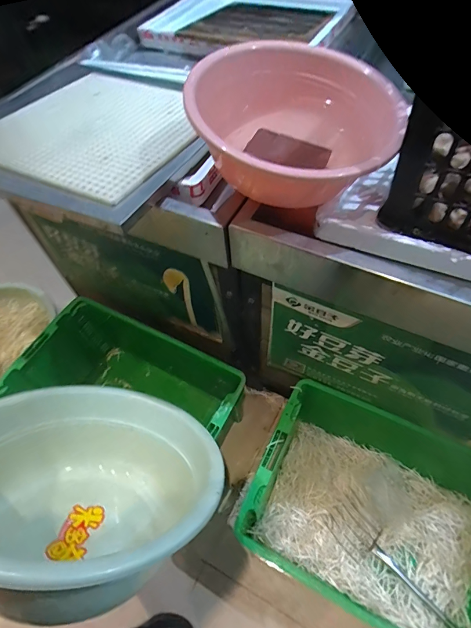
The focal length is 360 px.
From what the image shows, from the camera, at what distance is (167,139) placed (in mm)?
759

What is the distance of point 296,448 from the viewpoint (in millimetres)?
1117

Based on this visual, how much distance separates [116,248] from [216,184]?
33.1cm

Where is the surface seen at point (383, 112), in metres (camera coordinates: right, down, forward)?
(0.262, -0.355, 0.639)

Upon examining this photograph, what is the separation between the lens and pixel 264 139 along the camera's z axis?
65.2 cm

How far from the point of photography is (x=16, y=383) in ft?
3.724

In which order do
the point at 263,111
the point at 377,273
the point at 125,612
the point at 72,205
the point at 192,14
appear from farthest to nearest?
the point at 192,14
the point at 125,612
the point at 263,111
the point at 72,205
the point at 377,273

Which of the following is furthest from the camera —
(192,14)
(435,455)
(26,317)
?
(26,317)

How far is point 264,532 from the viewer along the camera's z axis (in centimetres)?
102.8

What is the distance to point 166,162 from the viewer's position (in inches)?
28.09

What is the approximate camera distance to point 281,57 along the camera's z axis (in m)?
0.685

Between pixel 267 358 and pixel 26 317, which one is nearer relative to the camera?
pixel 267 358

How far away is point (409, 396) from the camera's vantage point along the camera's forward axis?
32.24 inches

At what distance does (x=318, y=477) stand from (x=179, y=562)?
18.76 inches

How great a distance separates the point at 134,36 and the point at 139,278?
2.678ft

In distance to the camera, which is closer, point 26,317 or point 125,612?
point 125,612

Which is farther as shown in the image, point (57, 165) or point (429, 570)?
point (429, 570)

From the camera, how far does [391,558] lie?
40.04 inches

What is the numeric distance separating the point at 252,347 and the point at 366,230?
1.678 ft

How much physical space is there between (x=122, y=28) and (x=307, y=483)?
1484mm

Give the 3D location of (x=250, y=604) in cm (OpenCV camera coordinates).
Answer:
(4.1, 79.8, 99.4)

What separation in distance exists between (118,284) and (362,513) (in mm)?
997

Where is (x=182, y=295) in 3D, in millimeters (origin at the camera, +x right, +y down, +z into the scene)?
(-145, -52, 991)
